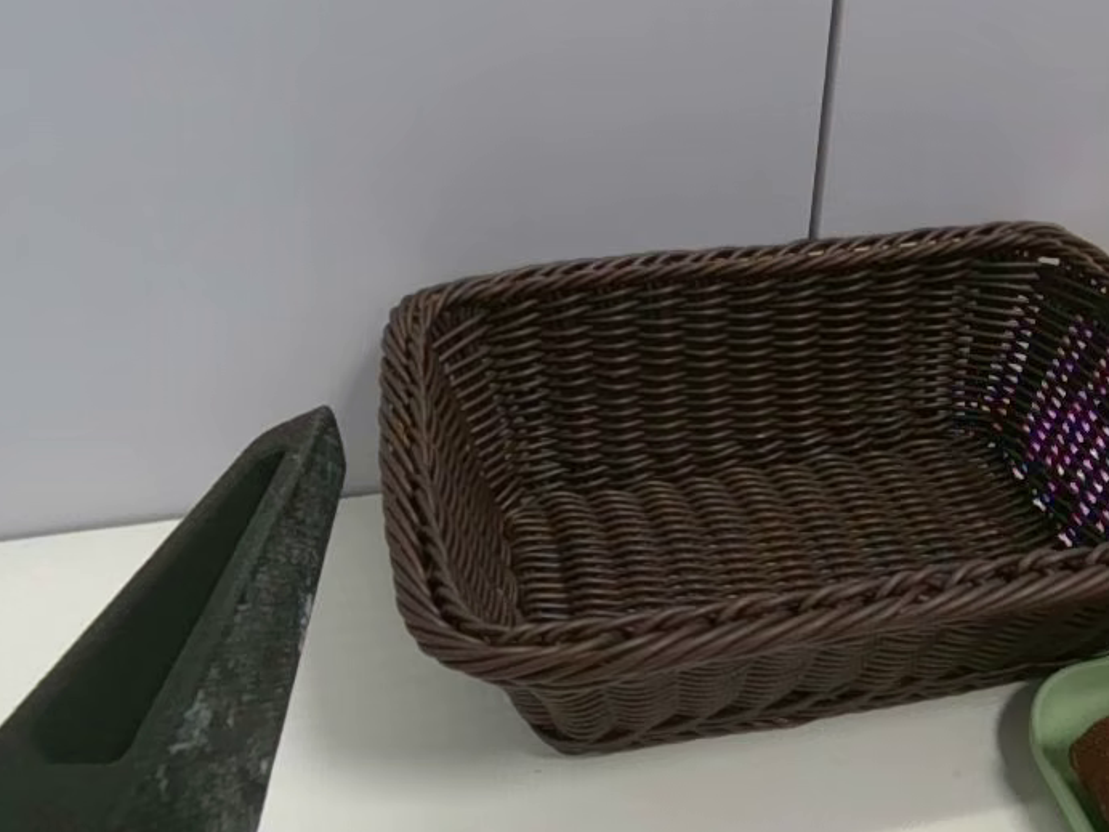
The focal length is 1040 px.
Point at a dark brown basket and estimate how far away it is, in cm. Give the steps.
Position in the image: (771, 491)
Edges: (822, 242), (888, 705)
Size in the image = √((888 − 822)² + (705 − 242)²) = 468 px
Real size ≈ 19.0 cm
Depth = focal length × real size ÷ size in the image = 1040 × 19.0 ÷ 468 = 42.2 cm
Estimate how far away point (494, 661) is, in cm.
28.3
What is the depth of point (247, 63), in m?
0.355
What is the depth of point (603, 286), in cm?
42.0
